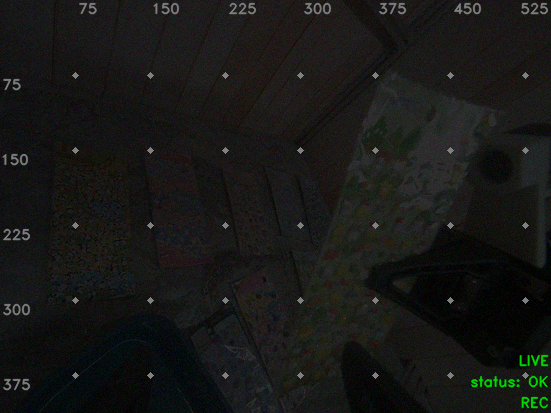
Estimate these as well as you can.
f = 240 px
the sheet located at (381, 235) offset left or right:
Right: 3.1 inches
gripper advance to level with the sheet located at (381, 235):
2.3 inches
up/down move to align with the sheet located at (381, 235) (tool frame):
Up: 0.6 inches
